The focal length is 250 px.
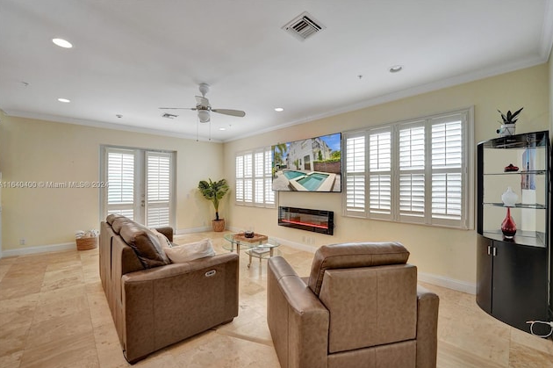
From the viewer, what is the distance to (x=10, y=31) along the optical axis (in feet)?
7.77

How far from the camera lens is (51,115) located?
5058mm

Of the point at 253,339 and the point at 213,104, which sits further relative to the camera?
the point at 213,104

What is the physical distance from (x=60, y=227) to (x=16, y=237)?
0.64 m

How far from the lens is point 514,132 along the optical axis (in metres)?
2.63

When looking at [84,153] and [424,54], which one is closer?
[424,54]

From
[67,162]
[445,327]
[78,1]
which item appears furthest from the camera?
[67,162]

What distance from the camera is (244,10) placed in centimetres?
207

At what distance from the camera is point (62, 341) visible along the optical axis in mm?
2231

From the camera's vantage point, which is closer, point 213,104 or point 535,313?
point 535,313

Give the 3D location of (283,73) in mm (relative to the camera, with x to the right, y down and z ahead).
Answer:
(97, -1401, 3218)

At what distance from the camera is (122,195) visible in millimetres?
5998

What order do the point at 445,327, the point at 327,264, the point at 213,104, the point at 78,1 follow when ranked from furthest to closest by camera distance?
the point at 213,104 → the point at 445,327 → the point at 78,1 → the point at 327,264

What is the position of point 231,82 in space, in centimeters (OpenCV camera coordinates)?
(-62, -139, 347)

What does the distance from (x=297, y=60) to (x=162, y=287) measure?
265 centimetres

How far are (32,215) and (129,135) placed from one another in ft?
7.95

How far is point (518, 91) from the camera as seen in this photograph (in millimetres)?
2899

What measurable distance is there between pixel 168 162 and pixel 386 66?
570 centimetres

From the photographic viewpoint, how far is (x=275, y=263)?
2.16m

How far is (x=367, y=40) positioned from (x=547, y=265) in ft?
8.82

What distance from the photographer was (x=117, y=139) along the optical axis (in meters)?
5.88

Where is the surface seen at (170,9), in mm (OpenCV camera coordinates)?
(-855, -1414, 2062)

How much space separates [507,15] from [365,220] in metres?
2.98
